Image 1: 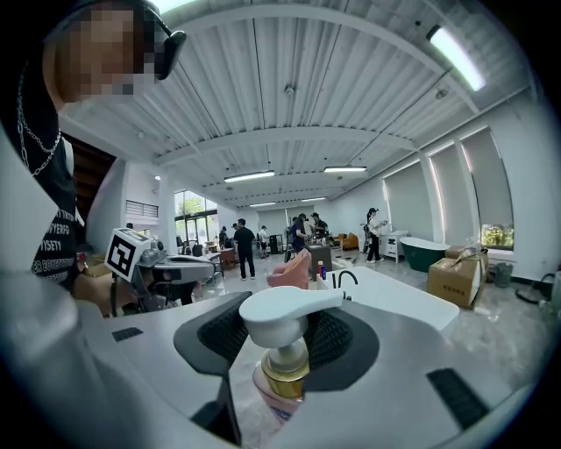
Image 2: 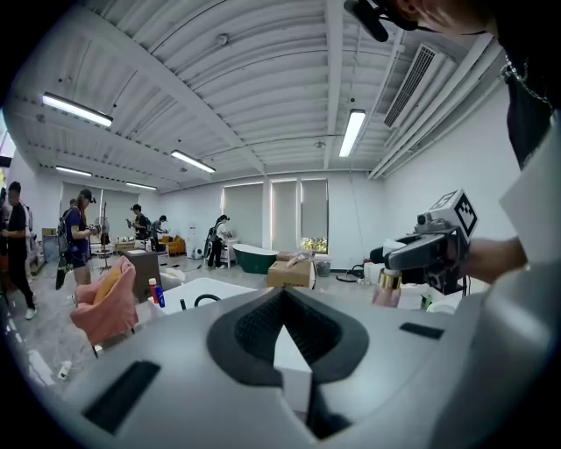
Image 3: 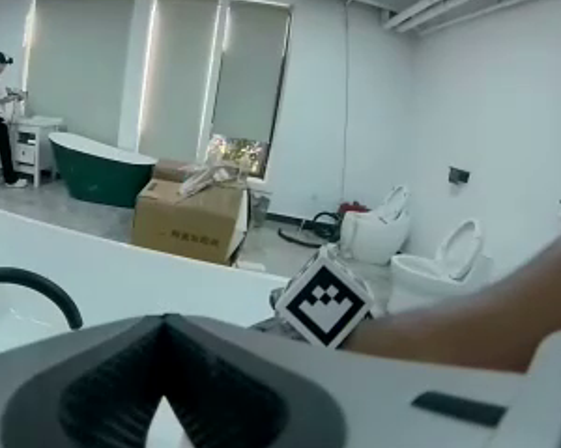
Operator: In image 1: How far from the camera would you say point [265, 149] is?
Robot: approx. 2.42 metres
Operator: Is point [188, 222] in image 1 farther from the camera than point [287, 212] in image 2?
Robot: yes
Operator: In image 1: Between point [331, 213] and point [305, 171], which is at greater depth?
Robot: point [331, 213]
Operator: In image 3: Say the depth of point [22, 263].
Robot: approx. 0.84 metres
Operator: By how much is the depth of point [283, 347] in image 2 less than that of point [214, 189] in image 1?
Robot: 3.21 metres
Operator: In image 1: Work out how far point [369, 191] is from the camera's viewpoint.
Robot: approx. 4.32 metres
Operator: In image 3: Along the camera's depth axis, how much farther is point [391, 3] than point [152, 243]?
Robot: approx. 0.83 metres
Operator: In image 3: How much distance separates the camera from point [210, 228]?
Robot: approx. 1.95 metres
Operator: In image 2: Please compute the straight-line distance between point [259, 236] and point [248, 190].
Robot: approx. 1.53 metres
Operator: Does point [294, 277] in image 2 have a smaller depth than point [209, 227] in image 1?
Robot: yes
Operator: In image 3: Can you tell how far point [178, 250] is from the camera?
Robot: approx. 1.99 metres
